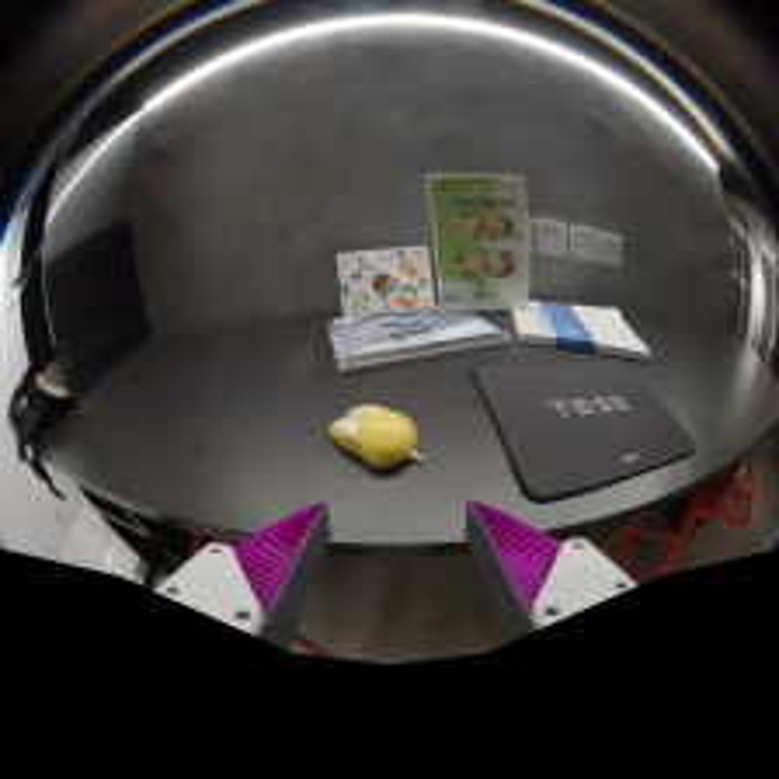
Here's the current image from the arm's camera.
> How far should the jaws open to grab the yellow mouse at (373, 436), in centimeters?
Something like 5.5 centimeters.
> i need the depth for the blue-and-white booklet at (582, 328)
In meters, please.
0.520 meters, roughly.
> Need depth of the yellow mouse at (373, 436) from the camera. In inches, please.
I'd say 11.0 inches.
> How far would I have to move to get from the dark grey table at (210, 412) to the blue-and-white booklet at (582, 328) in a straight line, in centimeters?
roughly 68.3 centimeters
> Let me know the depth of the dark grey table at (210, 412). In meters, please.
I'd estimate 0.386 meters.
